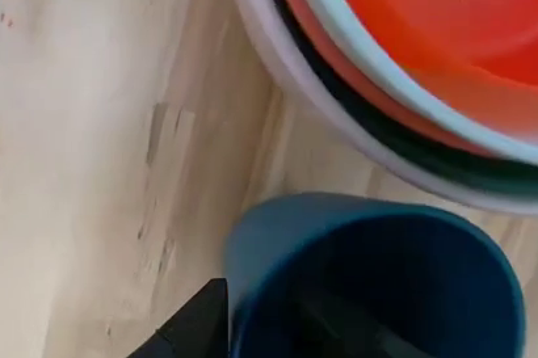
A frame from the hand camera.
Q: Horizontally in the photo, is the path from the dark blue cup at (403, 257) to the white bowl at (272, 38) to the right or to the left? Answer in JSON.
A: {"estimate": "left"}
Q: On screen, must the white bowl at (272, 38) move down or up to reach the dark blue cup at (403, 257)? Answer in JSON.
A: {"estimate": "down"}
